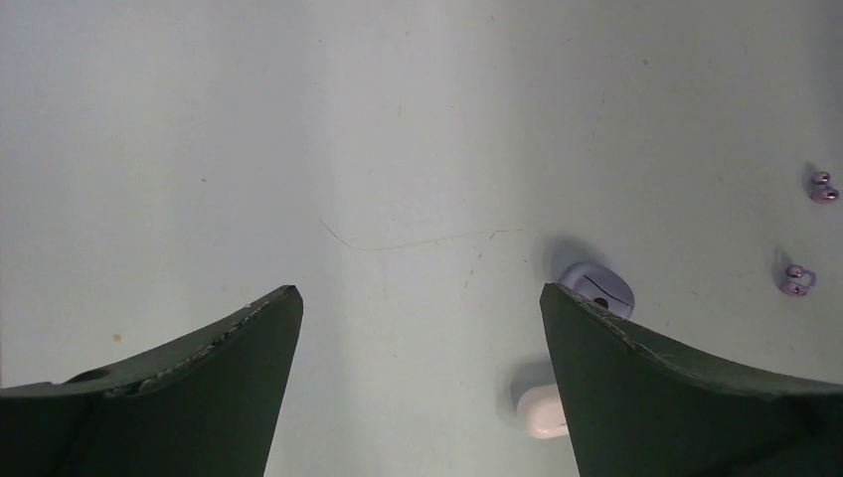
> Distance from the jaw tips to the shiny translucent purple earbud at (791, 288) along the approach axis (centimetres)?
13
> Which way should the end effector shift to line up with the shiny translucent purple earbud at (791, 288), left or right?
right
